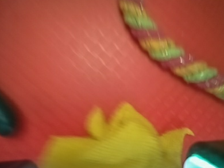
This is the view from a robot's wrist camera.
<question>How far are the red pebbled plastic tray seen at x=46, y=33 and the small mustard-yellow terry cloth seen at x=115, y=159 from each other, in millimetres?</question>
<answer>128 millimetres</answer>
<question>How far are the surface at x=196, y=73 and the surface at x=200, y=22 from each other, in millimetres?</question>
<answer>53 millimetres</answer>
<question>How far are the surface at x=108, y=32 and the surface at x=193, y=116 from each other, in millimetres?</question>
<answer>113 millimetres</answer>
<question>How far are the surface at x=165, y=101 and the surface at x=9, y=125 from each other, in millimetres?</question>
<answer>139 millimetres</answer>
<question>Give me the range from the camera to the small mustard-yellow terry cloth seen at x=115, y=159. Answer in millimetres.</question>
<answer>159 millimetres</answer>
